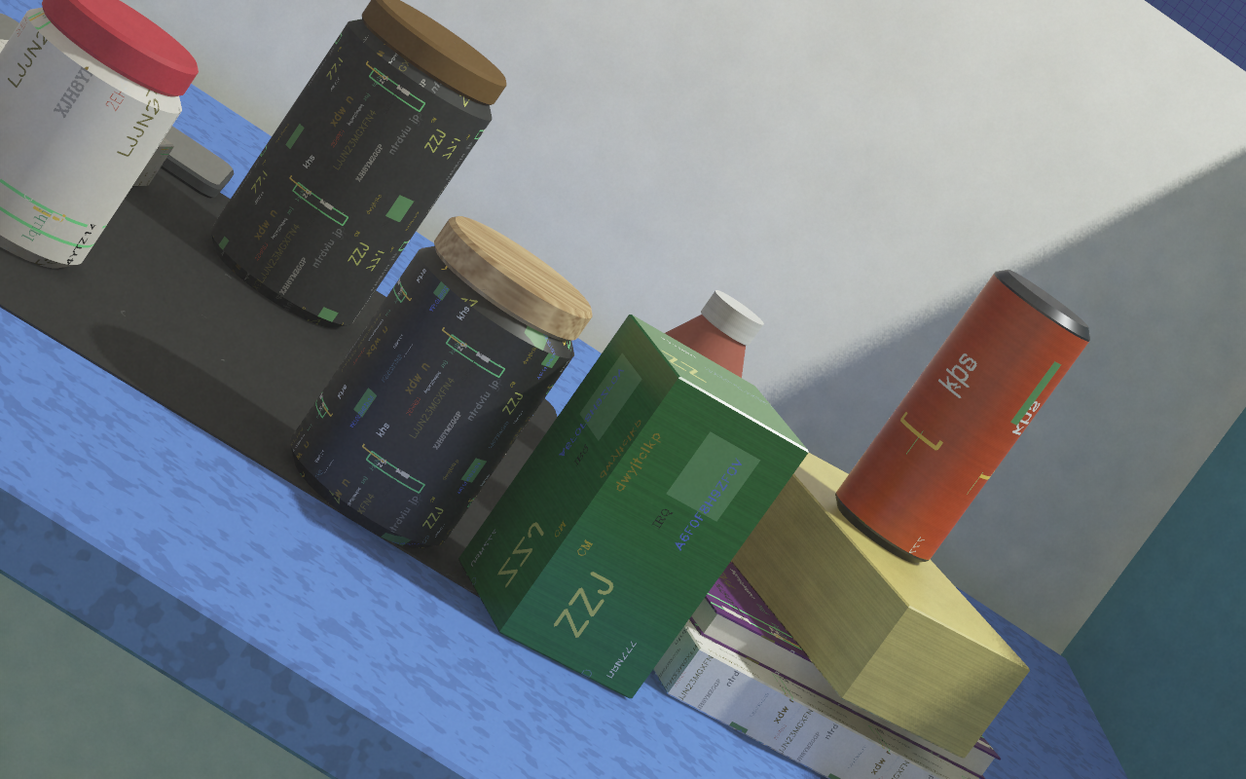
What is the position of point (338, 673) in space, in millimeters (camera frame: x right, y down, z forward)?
(-102, 101, 1151)

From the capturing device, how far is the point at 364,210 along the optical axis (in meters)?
1.556

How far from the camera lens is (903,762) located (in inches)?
56.52

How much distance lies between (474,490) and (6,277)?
0.212 metres

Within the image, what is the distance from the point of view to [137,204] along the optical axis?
157.2 cm

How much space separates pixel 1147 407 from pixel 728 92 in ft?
1.092

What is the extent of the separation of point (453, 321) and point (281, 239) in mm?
275

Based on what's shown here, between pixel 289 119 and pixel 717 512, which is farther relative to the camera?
pixel 289 119

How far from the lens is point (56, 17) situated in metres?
1.344

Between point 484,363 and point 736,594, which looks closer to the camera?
point 484,363

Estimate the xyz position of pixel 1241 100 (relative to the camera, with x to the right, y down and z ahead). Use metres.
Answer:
(0.380, -0.177, 1.980)

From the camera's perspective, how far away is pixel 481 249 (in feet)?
4.284

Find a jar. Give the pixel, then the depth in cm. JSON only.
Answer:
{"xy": [440, 385], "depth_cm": 130.7}

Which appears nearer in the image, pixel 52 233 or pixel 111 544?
pixel 111 544

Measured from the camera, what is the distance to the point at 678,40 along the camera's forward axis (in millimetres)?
1959

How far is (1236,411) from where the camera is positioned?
2.029m

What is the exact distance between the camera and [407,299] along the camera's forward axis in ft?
4.321

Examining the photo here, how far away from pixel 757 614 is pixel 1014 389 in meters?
0.153
